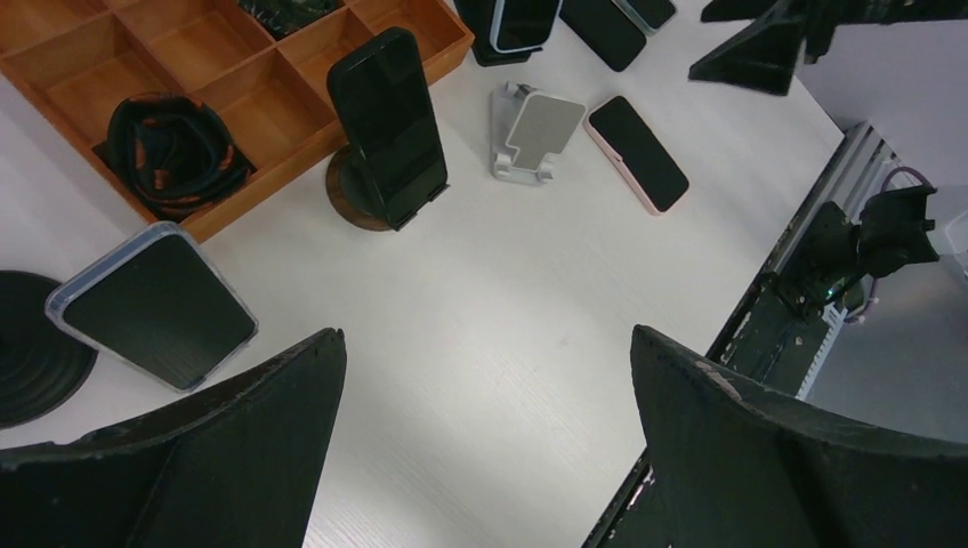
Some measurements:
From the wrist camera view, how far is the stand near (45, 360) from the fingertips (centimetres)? 37.5 cm.
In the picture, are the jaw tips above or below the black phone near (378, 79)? Below.
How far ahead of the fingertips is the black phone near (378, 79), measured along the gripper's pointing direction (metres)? 0.237 m.
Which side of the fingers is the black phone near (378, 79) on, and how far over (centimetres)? Left 7.4 cm.
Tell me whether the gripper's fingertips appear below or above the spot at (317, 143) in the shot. Below.
